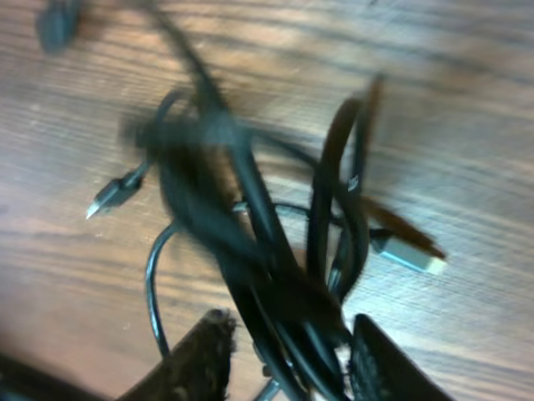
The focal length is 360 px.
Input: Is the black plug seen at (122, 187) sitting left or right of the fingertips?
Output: Left
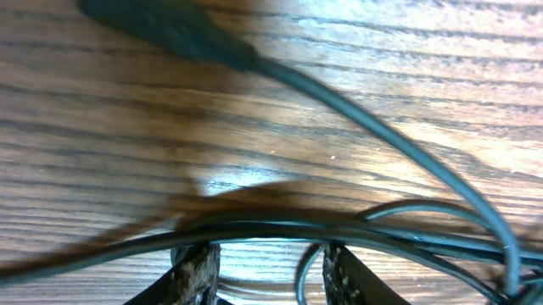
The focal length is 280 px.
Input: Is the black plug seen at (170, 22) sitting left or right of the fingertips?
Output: Left
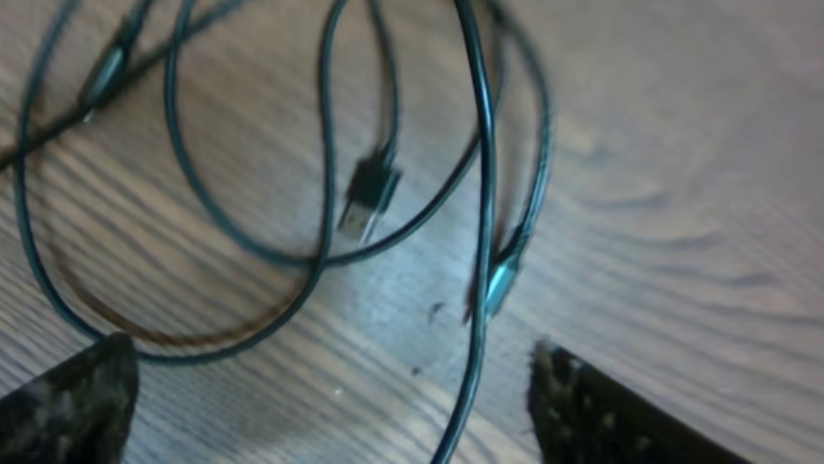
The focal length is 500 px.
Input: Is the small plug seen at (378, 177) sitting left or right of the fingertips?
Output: Right
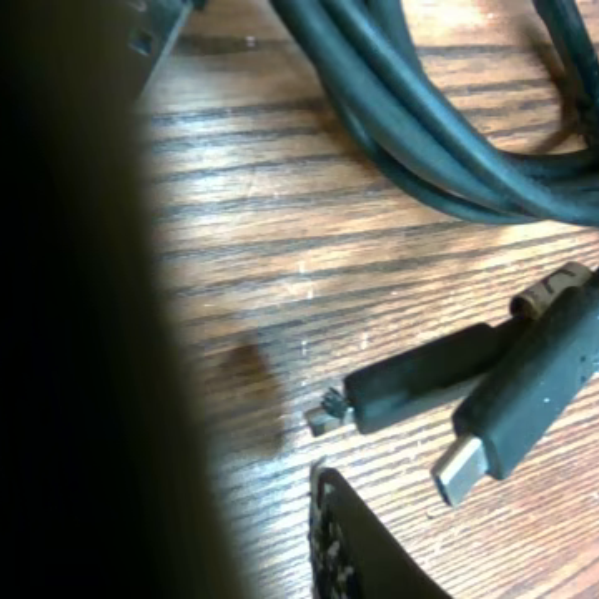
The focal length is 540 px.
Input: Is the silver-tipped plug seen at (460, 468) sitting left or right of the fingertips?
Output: Right
